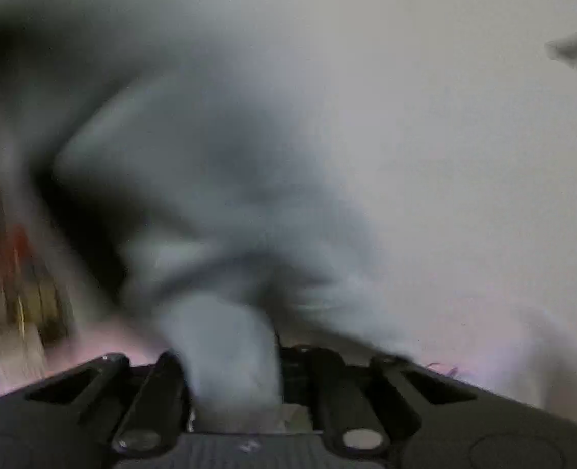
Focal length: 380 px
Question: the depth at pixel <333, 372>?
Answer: 8.4 cm

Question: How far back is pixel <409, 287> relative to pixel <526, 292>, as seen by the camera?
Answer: 9.4 cm

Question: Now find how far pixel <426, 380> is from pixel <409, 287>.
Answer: 48.2 cm

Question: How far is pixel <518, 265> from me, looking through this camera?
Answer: 44.2 cm

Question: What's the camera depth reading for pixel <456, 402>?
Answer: 6.4 cm

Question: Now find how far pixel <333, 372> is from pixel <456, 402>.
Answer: 3.0 cm

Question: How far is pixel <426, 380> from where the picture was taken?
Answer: 8.0 cm

